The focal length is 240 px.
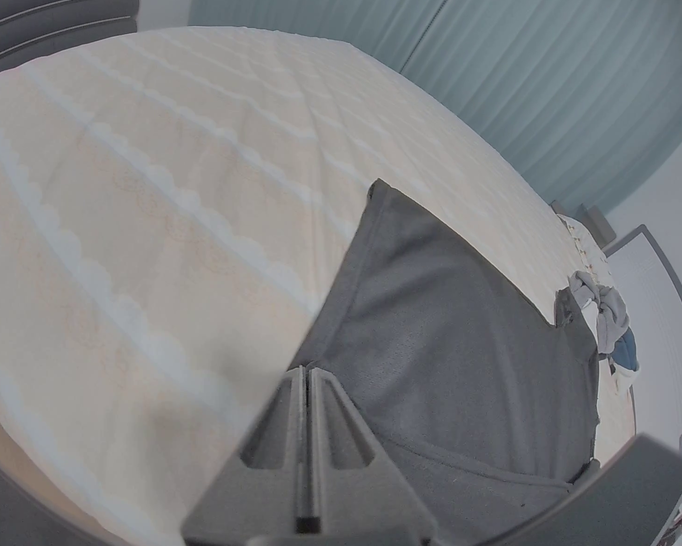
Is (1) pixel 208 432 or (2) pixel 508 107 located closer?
(1) pixel 208 432

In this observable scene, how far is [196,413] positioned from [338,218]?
16.8 cm

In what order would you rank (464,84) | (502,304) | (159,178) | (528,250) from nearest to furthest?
(159,178), (502,304), (528,250), (464,84)

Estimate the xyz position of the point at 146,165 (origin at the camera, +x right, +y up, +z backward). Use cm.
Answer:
(-13.9, 7.7, -12.9)

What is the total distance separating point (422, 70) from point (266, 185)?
146.7 cm

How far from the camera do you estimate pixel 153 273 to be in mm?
106

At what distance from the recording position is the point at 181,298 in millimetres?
110

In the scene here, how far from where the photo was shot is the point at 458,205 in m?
0.341

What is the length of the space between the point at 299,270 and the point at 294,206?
0.057 metres

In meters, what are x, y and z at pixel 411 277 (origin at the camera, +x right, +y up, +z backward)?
(0.059, -0.004, -0.202)

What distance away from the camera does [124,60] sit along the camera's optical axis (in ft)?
0.540

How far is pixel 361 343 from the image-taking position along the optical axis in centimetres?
15.0

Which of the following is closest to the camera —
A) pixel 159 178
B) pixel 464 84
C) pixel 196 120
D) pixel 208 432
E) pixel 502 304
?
pixel 208 432

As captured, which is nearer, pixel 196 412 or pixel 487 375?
pixel 196 412

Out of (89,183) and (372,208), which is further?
(372,208)

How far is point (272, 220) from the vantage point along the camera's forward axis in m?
0.165

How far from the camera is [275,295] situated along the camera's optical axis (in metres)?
0.141

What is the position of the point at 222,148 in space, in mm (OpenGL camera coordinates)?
(-98, 105, -171)

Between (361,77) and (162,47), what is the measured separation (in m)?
0.465

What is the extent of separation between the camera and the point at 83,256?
85 millimetres

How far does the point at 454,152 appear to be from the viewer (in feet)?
1.634

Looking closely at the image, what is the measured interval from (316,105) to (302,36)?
0.638m

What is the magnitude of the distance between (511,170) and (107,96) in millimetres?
1298
